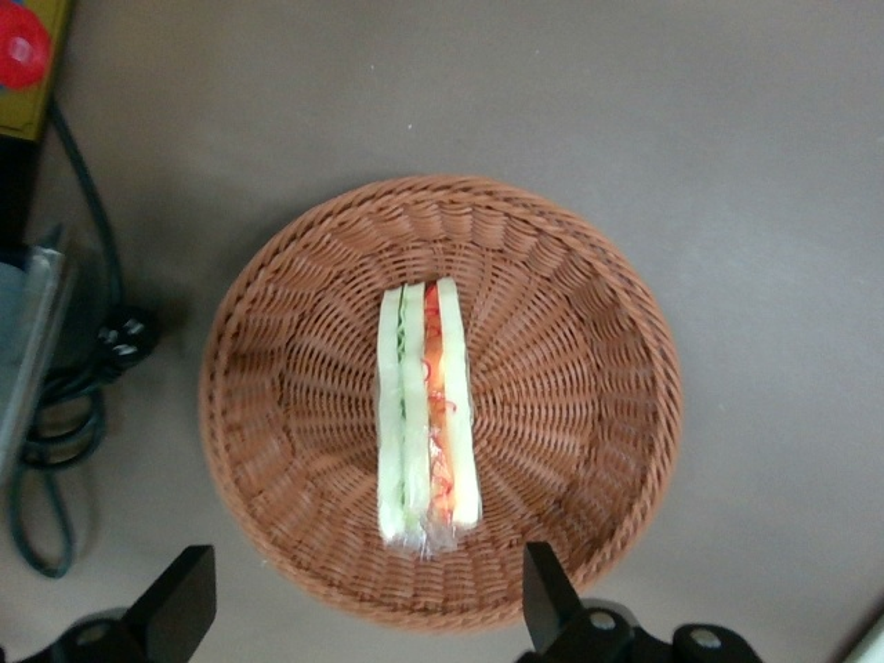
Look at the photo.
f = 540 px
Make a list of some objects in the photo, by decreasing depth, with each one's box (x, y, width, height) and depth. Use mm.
brown wicker basket: [200, 177, 481, 454]; 354 mm
wrapped sandwich: [377, 278, 104, 276]; 258 mm

